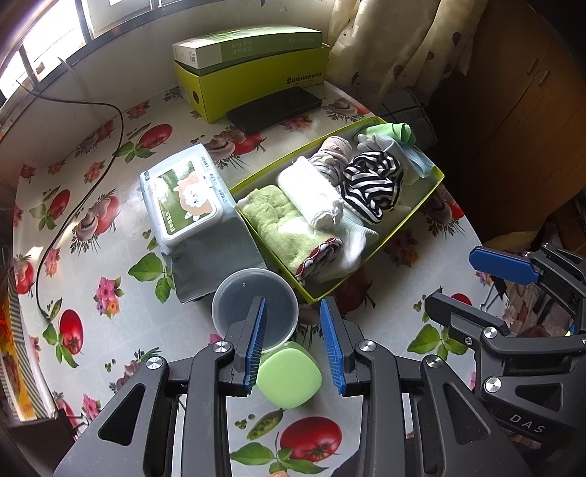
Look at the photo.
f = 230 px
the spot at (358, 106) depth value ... 37 cm
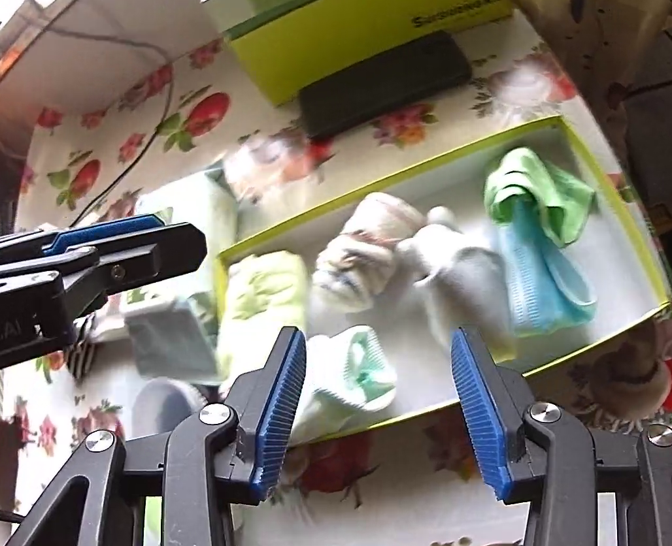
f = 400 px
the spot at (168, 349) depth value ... 29 cm
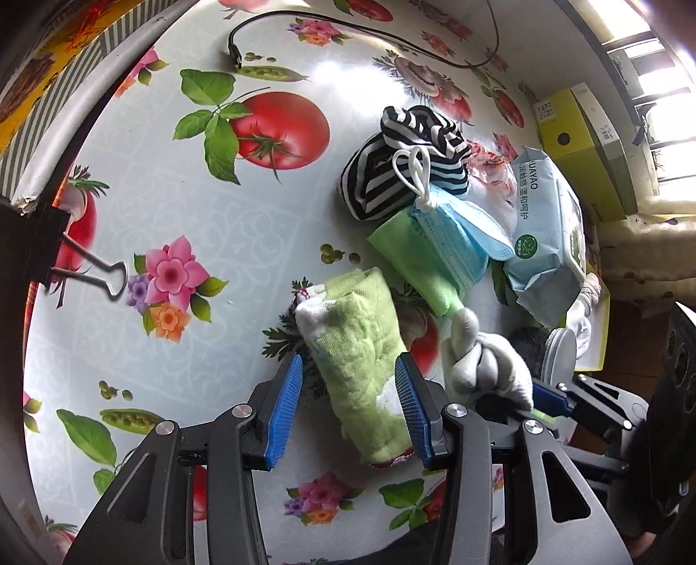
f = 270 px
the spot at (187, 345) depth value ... 13 cm
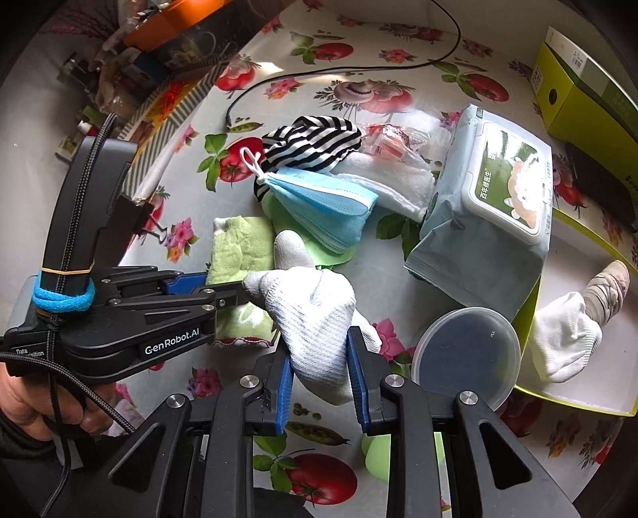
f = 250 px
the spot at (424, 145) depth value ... 21 cm
